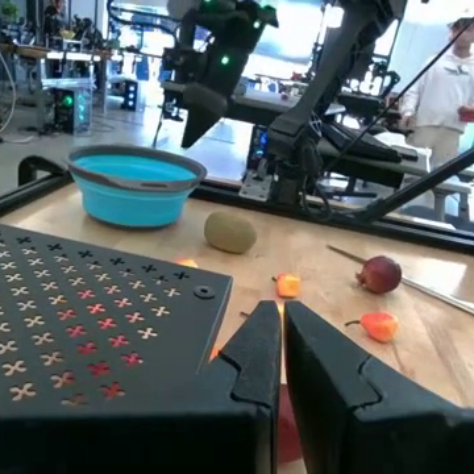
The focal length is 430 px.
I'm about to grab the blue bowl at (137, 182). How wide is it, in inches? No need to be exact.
I'd say 6 inches.
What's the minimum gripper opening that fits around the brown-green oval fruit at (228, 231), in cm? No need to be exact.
Maybe 7 centimeters.
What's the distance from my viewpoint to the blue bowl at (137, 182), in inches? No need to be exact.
About 21 inches from the camera.
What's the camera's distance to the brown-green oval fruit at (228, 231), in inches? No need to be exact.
The brown-green oval fruit at (228, 231) sits about 22 inches away.
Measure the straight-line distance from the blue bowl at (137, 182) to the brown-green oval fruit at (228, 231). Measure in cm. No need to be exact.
Straight line: 13 centimeters.
